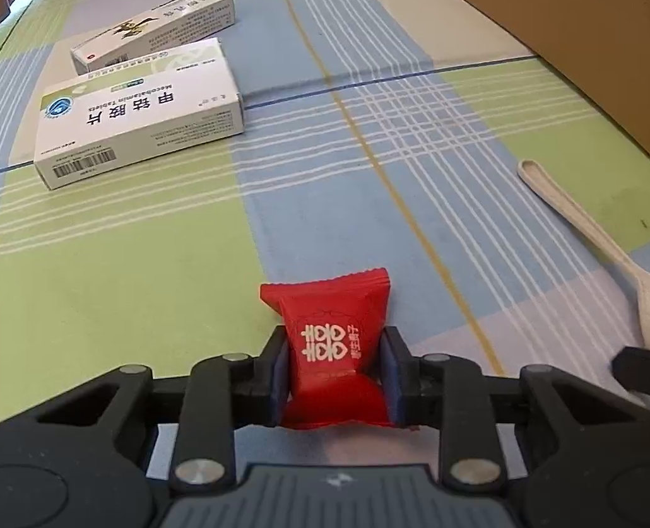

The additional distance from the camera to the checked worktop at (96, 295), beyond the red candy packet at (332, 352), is 5 cm.
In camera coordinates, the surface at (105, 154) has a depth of 23 cm.
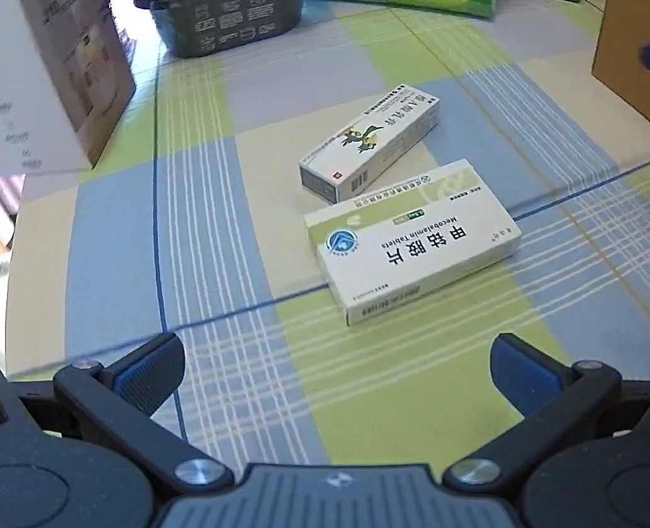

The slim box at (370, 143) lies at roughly 32 cm from the camera.
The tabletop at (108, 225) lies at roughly 33 cm from the camera.
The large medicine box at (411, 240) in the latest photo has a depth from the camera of 27 cm.
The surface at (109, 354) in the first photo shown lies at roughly 17 cm from the camera.
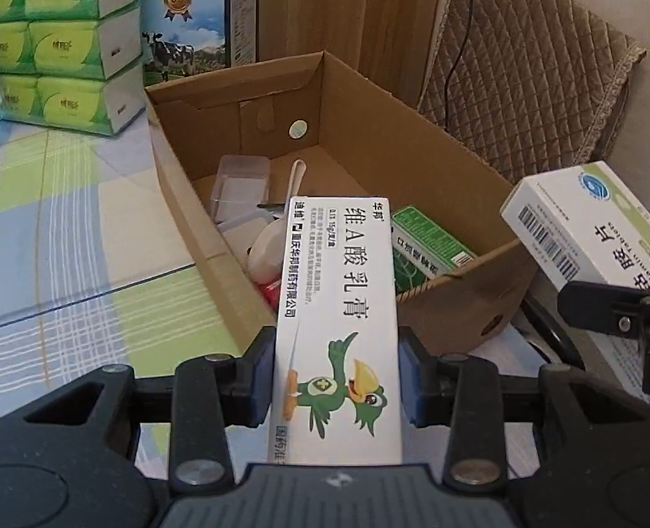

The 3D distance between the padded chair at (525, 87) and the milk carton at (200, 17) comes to 55 cm.
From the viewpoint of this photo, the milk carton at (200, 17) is 55 cm away.
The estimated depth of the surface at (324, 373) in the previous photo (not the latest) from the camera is 25 cm.
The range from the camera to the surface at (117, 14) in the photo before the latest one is 42 cm.
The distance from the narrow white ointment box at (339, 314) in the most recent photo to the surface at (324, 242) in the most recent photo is 3 cm.
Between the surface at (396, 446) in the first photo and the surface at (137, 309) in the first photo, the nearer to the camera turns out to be the surface at (396, 446) in the first photo.
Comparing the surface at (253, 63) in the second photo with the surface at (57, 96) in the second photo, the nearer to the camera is the surface at (57, 96) in the second photo.
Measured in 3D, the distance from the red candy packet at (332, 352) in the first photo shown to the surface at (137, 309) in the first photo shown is 9 cm.
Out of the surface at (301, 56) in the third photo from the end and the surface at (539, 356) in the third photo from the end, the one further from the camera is the surface at (301, 56) in the third photo from the end.
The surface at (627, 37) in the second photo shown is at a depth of 33 cm.
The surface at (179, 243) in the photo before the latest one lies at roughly 32 cm from the camera.
